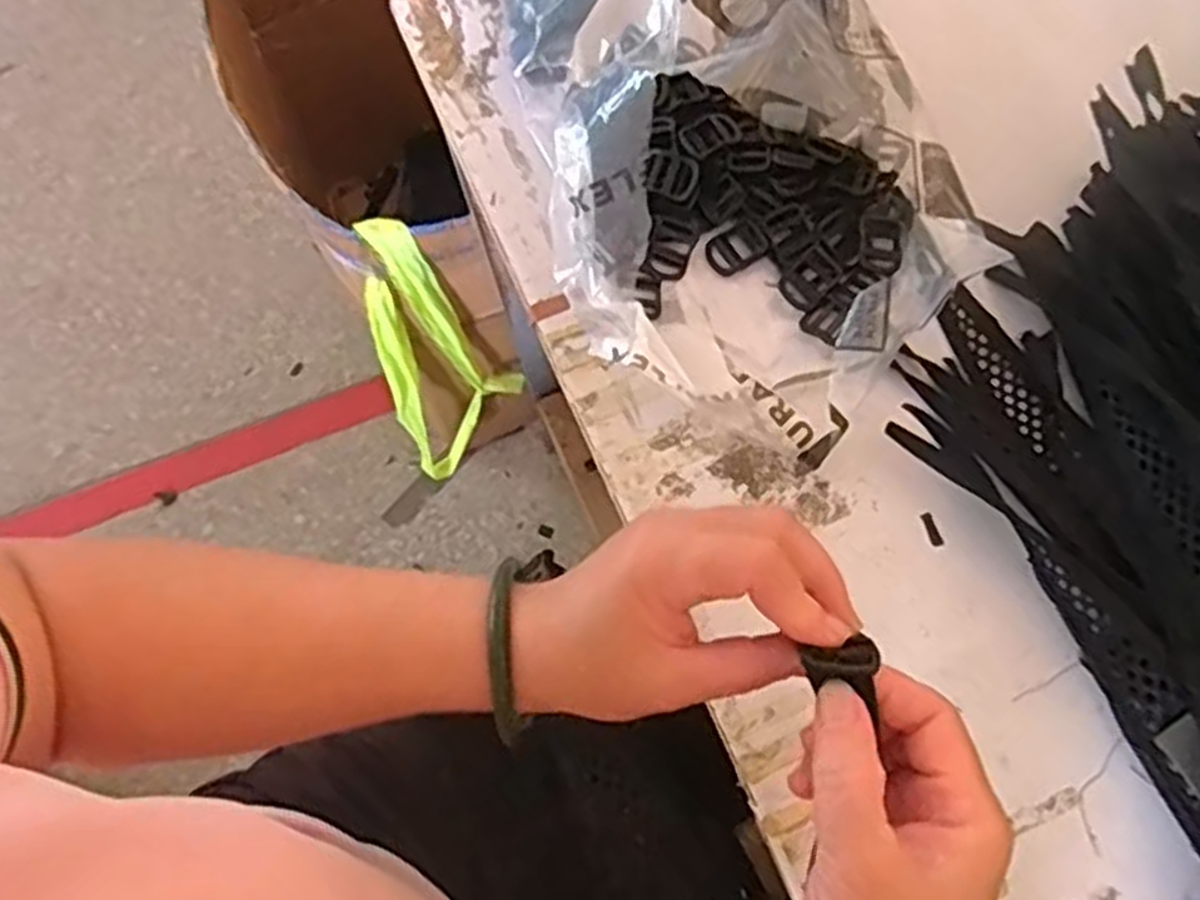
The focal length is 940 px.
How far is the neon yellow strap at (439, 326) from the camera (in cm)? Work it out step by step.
Edge pixels: (353, 225), (461, 465)
Physical size ≈ 28.4 cm
Apparent size = √((461 − 353)² + (465 − 225)²) = 263 px
Distance = focal length × physical size ÷ apparent size = 940 × 28.4 ÷ 263 = 101.5 cm
